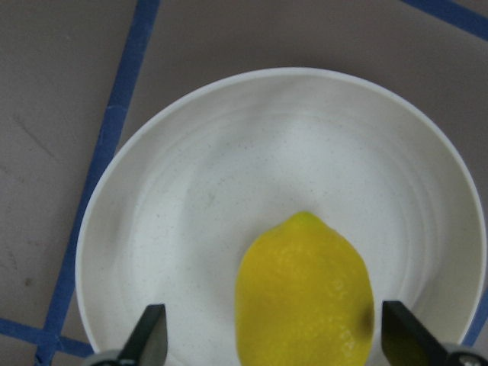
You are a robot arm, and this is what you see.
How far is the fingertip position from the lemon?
About 29 mm.
